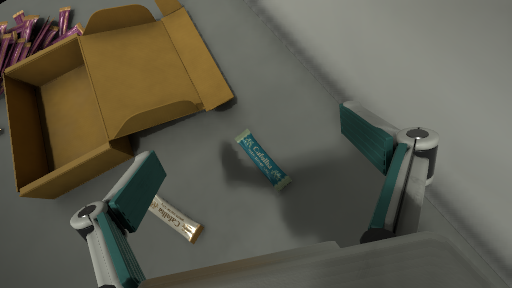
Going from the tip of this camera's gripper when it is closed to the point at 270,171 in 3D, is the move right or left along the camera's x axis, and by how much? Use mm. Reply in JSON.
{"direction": "right", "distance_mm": 24}

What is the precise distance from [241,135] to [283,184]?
0.084 metres

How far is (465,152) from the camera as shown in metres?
0.190

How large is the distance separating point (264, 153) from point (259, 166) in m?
0.018

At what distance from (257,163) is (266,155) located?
1.5 centimetres

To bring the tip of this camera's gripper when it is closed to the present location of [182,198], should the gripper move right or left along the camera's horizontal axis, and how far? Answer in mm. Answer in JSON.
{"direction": "left", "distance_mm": 87}

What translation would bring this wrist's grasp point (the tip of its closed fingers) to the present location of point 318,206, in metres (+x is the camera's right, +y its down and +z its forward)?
(0.078, 0.074, 0.090)

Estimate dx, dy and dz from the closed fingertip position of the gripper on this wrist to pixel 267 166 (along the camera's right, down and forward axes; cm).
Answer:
(2.0, 2.9, 10.7)

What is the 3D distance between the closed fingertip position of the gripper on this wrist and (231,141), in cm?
13.2

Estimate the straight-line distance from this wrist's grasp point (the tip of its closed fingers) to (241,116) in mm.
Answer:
144

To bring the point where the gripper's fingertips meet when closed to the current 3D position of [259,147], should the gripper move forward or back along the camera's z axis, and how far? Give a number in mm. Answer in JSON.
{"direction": "forward", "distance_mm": 117}

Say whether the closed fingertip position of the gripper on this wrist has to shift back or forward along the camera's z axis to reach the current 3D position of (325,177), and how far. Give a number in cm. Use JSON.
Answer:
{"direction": "forward", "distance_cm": 9.8}

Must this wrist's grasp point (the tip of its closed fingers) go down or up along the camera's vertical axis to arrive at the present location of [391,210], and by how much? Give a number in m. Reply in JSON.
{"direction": "down", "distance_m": 0.024}

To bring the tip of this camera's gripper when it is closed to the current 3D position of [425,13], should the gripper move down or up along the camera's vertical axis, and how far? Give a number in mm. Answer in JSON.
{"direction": "up", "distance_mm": 86}

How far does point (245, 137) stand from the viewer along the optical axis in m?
0.297

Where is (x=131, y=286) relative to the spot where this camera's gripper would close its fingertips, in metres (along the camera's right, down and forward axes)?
(-0.037, 0.051, -0.094)

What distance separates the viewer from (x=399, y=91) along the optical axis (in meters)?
0.215

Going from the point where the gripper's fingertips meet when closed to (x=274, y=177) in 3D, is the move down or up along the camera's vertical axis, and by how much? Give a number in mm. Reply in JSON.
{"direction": "down", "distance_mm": 42}

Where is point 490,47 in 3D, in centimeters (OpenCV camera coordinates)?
(13.7, -5.6, 13.3)

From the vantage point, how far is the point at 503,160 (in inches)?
6.53
